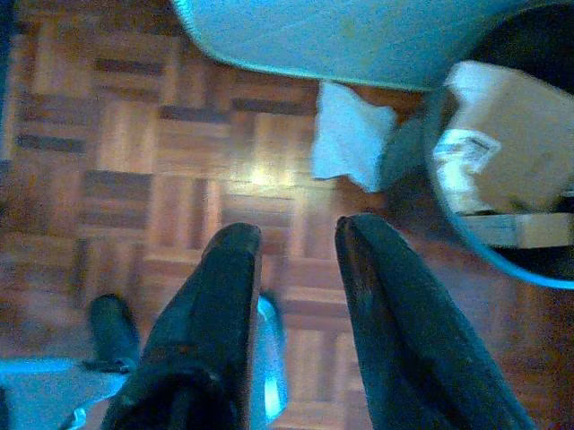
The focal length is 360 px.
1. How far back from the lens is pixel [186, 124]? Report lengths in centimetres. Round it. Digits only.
63
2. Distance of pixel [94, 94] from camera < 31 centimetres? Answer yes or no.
no
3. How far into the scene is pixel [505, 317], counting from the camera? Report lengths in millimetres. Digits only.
670
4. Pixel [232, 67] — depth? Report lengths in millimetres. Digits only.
634
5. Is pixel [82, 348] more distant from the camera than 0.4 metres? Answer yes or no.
yes
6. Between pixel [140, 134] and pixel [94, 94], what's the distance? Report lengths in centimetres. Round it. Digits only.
10
